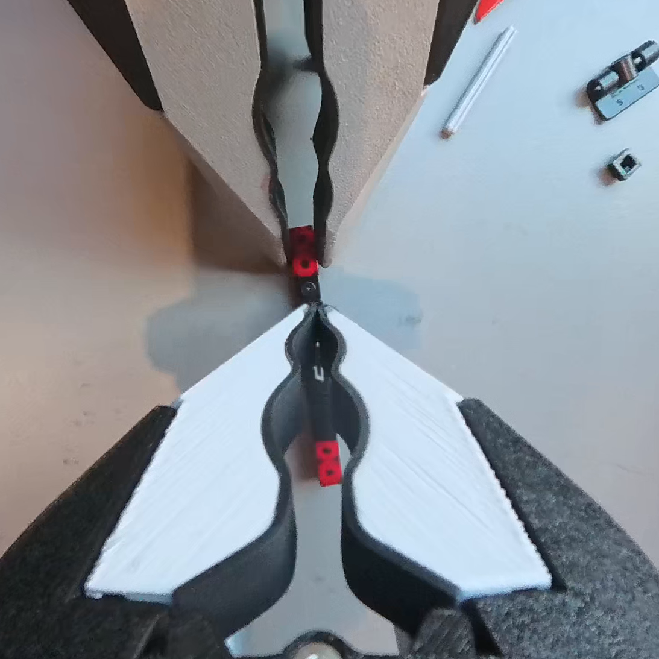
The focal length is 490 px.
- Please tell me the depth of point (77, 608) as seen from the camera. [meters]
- I'd estimate 0.058 meters.
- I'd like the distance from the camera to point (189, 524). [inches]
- Somewhere near 2.7 inches.
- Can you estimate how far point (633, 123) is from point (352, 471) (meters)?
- Somewhere around 0.175 meters.
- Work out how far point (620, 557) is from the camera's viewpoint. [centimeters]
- Roughly 6.7 centimeters.
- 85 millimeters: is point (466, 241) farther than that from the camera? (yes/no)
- yes
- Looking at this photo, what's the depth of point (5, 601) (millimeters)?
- Its depth is about 59 millimeters.
